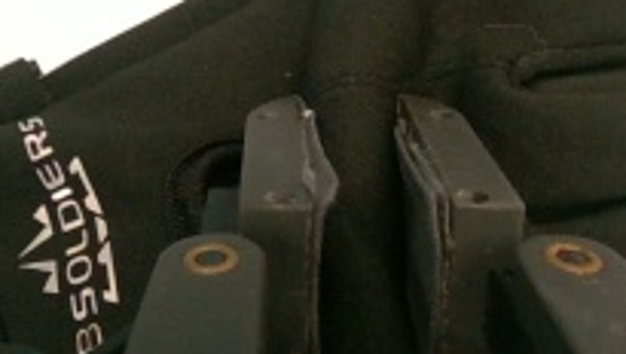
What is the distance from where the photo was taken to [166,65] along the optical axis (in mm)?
106

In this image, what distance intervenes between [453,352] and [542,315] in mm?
16

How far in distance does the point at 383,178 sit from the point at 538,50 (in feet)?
0.133

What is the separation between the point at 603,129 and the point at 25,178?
0.281ft

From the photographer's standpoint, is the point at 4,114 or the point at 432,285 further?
the point at 4,114

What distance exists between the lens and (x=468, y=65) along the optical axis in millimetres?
110

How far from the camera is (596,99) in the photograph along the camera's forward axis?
10.5 centimetres

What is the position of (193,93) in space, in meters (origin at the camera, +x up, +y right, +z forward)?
(0.013, -0.019, 0.103)

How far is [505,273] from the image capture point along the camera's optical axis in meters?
0.073

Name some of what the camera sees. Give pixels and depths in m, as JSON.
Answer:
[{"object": "black glove", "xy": [499, 10], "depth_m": 0.114}]

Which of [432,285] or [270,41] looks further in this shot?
[270,41]

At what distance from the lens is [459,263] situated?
75 mm

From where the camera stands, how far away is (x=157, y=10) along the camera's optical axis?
0.126 metres

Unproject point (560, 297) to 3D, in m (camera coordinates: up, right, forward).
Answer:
(-0.011, 0.023, 0.064)

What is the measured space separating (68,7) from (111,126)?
0.165 ft

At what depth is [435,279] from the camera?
77 mm

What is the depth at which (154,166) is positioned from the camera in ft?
0.322
